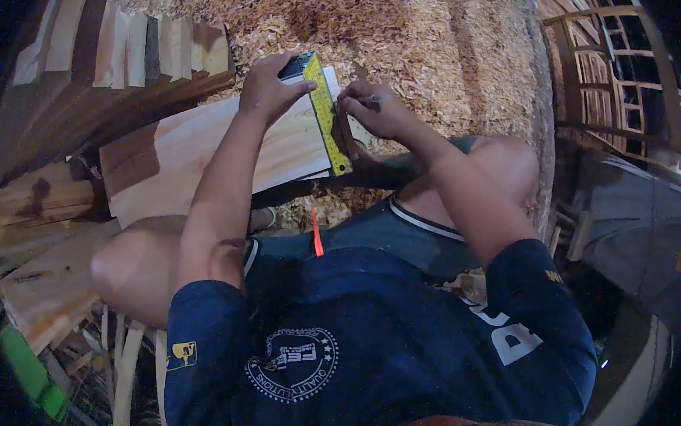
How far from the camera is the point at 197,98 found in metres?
0.539

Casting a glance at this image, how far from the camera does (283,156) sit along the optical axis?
44.1 centimetres

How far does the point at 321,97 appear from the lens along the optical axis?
0.414 meters

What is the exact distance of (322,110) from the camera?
1.386ft

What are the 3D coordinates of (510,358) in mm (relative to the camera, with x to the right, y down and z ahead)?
(139, 120, 130)

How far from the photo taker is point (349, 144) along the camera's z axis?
1.485 feet

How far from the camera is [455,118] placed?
2.124 ft

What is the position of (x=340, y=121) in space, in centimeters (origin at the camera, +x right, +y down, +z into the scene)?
(0.0, -17.5, 43.4)

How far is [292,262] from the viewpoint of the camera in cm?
36.0

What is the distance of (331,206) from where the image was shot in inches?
25.54

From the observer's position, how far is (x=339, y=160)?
0.456m
